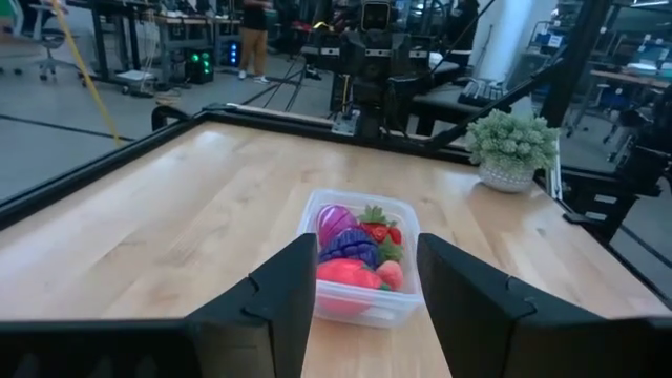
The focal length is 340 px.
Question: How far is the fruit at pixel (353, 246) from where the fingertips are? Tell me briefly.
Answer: That's about 22.1cm.

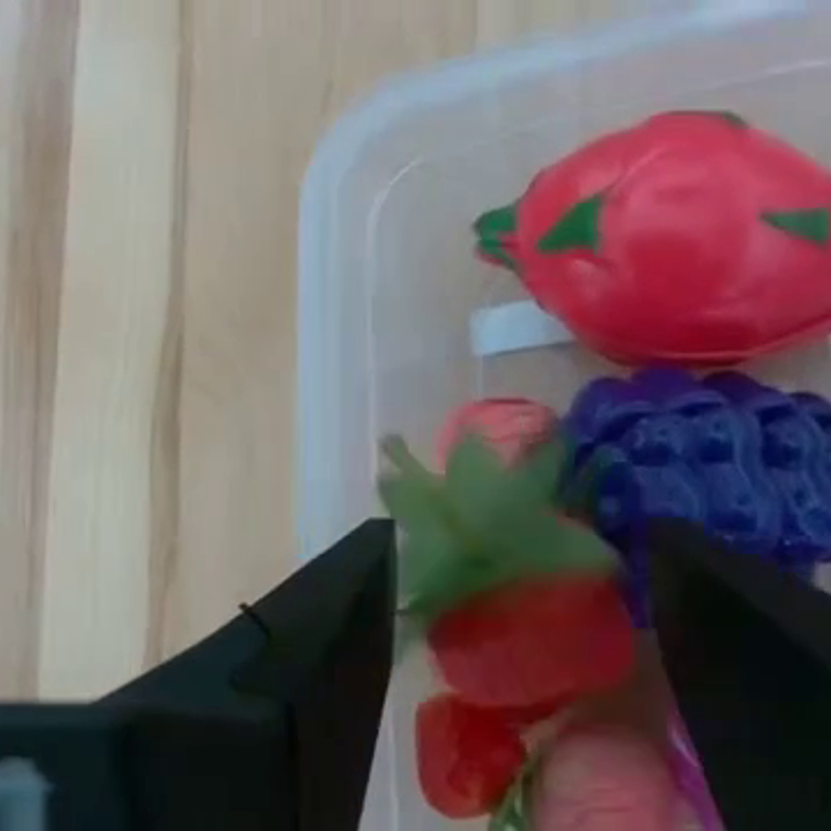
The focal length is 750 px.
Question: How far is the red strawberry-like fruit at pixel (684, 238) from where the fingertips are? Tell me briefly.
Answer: That's about 6.2cm.

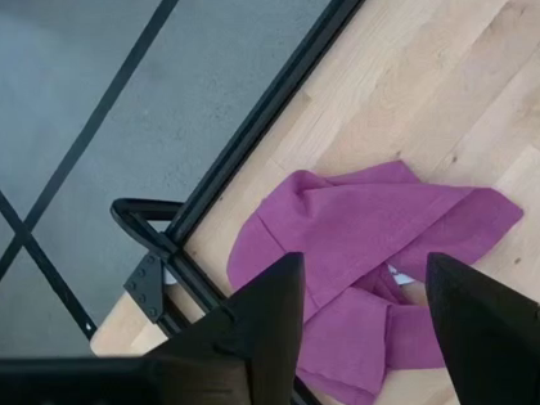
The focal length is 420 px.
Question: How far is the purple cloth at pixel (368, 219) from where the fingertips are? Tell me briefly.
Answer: That's about 25.8cm.

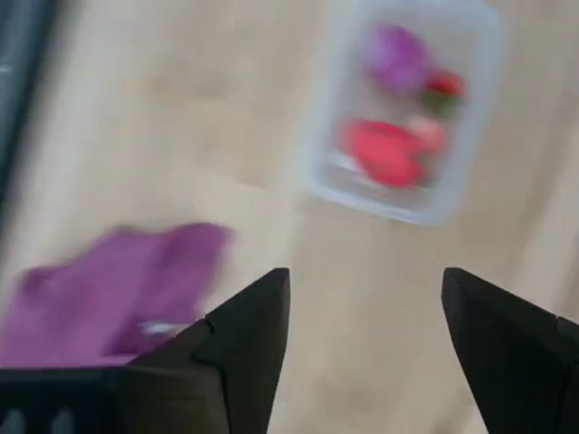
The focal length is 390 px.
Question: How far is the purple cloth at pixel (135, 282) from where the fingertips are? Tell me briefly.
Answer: That's about 31.8cm.

